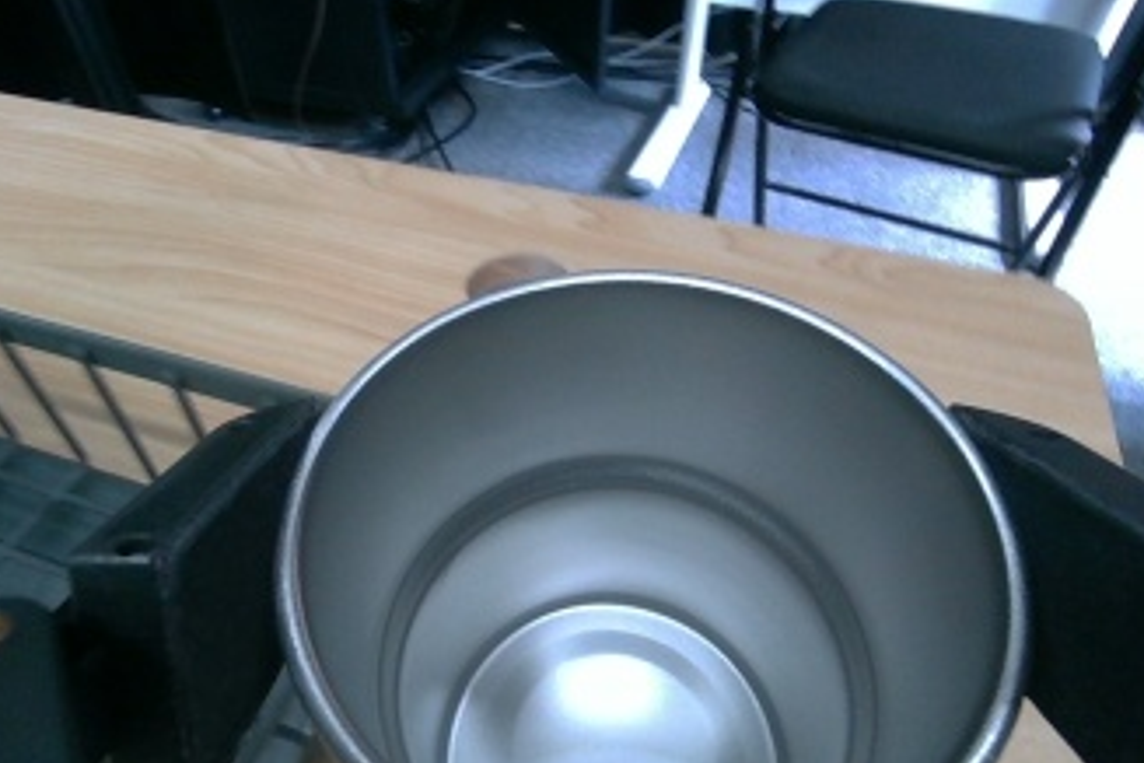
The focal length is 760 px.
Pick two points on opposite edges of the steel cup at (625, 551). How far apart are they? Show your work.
Actual size ≈ 7.4 cm
Edge pixels: (281, 551), (1012, 551)
Size in the image = 1012 - 281 = 731 px
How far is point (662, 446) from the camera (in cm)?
11.1
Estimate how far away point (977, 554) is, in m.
0.080
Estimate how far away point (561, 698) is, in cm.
11.6
